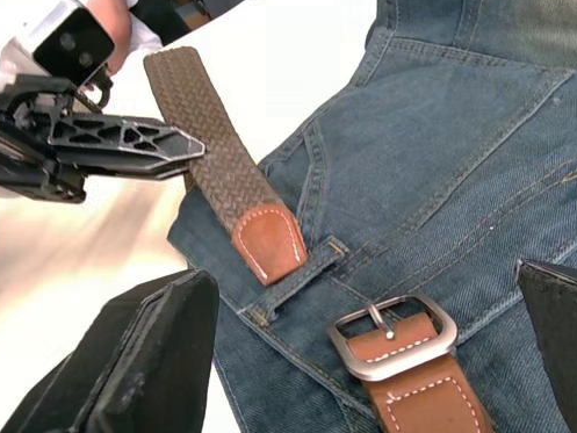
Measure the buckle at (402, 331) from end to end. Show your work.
Real size ≈ 3.9 cm
Opposite edges: (342, 357), (445, 313)
Apparent size = √((445 - 342)² + (357 - 313)²) = 112 px
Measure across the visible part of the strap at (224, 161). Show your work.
Real size ≈ 3.1 cm
Opposite edges: (193, 180), (245, 149)
Apparent size = √((245 - 193)² + (180 - 149)²) = 61 px
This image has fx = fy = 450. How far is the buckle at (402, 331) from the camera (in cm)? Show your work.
Distance = focal length · real size / apparent size = 450 · 3.9 / 112 = 15.7 cm
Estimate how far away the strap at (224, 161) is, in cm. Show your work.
Distance = focal length · real size / apparent size = 450 · 3.1 / 61 = 22.9 cm
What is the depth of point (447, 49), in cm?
29.5
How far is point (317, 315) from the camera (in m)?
0.191
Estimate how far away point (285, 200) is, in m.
0.257
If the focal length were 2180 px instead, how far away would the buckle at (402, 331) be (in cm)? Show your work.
Distance = focal length · real size / apparent size = 2180 · 3.9 / 112 = 75.9 cm
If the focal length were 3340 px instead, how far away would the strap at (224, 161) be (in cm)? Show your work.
Distance = focal length · real size / apparent size = 3340 · 3.1 / 61 = 169.7 cm
